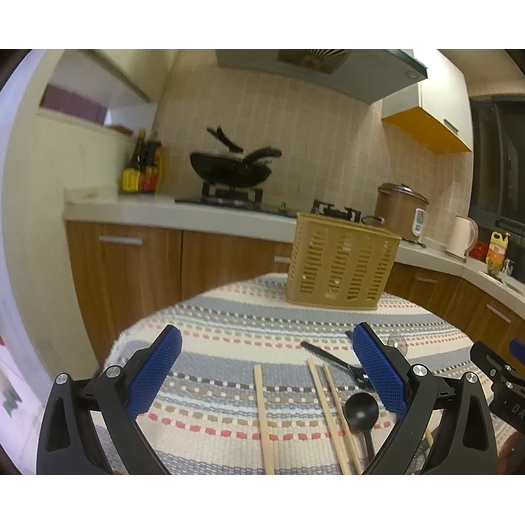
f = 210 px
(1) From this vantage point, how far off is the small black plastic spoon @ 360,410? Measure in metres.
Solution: 0.144
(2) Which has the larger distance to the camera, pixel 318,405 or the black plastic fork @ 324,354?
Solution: black plastic fork @ 324,354
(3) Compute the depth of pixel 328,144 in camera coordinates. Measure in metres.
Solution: 0.965
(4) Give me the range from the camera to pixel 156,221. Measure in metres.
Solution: 0.456
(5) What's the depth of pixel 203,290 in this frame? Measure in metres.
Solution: 0.539
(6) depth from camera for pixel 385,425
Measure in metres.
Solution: 0.136
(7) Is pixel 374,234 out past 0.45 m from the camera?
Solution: No
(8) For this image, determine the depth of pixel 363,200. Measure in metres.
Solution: 1.079
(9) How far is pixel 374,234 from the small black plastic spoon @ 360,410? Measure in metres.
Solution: 0.258
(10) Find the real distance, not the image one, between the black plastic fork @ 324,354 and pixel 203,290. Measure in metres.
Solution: 0.383
